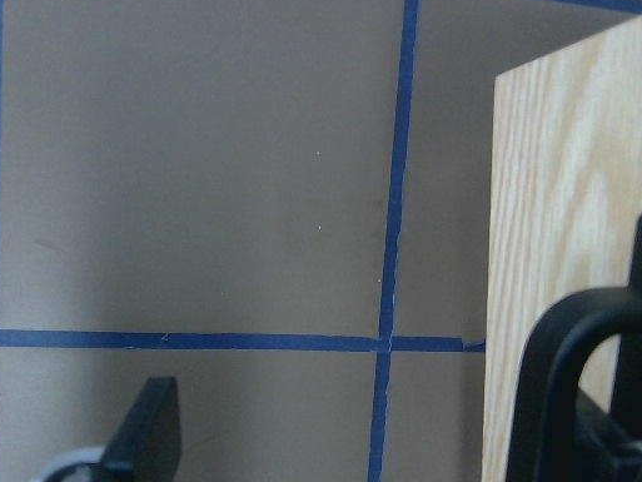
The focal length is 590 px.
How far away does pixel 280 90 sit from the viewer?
1.157 ft

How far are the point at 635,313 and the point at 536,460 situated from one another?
1.52 inches

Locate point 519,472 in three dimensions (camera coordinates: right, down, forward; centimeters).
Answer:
(4.4, 5.2, 13.0)

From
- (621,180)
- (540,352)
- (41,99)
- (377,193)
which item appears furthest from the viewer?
(377,193)

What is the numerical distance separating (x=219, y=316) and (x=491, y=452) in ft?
0.576

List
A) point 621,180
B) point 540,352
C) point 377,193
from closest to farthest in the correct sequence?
1. point 540,352
2. point 621,180
3. point 377,193

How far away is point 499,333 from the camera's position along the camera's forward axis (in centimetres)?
24.7

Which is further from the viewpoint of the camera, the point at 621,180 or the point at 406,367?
the point at 406,367

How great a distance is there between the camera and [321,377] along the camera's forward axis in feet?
1.216

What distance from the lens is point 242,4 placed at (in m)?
0.344

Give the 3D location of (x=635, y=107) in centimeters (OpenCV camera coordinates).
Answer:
(9.8, -4.2, 18.4)

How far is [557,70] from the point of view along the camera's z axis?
0.220 meters

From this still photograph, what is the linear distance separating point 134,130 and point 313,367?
179mm

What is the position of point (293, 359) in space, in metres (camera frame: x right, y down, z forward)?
(-0.017, 0.075, 0.366)

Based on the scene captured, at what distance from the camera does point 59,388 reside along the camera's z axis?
1.112 ft

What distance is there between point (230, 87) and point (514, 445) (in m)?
0.272

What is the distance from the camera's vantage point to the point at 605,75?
19.7 cm

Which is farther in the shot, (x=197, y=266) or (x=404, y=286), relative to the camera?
(x=404, y=286)

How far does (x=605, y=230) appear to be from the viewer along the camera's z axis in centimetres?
19.3

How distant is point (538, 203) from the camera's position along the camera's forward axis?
0.741 feet

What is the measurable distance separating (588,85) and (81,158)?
262 mm

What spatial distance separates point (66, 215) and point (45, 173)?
0.026 m

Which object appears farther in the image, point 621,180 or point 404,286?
point 404,286
